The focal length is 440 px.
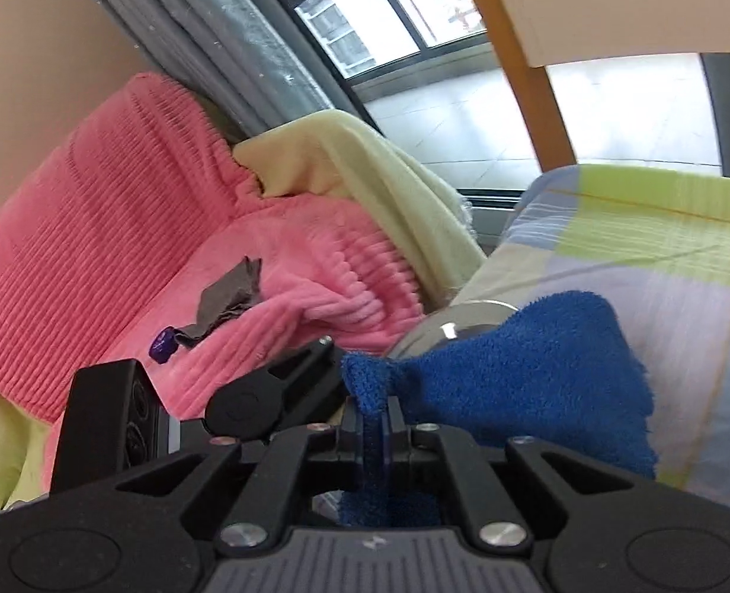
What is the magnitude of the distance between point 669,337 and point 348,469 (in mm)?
266

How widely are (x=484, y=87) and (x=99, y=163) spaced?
2041 mm

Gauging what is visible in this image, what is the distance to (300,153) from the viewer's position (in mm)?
733

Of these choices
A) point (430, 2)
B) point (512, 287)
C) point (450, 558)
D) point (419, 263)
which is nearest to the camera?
point (450, 558)

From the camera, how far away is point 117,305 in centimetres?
90.8

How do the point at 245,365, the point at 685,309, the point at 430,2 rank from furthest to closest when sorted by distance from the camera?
the point at 430,2 > the point at 245,365 > the point at 685,309

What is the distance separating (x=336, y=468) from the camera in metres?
0.091

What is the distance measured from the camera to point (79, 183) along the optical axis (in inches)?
33.53

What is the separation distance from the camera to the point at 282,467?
0.248 ft

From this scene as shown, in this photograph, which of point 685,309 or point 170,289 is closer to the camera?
point 685,309

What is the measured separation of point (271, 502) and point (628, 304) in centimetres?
31.1

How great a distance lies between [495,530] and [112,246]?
1.036m

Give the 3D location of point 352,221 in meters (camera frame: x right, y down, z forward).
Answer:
(-0.019, -0.114, 0.669)

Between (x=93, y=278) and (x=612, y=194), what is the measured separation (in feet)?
3.261

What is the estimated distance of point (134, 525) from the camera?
0.053m

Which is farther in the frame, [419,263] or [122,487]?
[419,263]

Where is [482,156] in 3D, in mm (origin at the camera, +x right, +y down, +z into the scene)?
(469, -564, 1675)

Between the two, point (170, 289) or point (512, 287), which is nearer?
point (512, 287)

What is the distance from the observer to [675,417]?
0.213 metres

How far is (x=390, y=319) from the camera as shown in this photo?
64.4 centimetres

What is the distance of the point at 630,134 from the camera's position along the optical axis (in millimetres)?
1237

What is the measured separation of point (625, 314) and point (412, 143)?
6.582 ft

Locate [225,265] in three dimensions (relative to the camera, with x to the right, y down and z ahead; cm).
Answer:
(-27.0, -6.1, 83.0)
